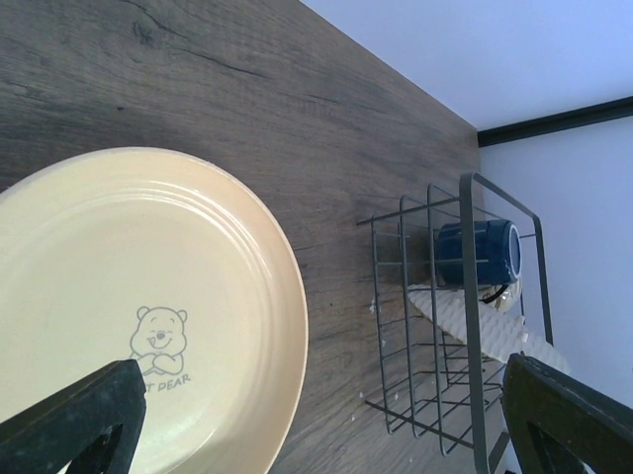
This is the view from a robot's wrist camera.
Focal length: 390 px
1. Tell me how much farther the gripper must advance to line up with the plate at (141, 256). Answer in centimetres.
10.8 cm
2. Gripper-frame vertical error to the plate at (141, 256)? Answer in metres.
0.021 m down
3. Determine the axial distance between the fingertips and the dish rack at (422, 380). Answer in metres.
0.294 m
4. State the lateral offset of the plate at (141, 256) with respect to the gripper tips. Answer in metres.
0.094 m to the left
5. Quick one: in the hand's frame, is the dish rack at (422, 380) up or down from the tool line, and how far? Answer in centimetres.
29.2 cm down
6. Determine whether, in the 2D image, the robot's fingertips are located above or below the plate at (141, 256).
below
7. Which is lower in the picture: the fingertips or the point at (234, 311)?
the fingertips
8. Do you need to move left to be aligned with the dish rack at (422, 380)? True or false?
false
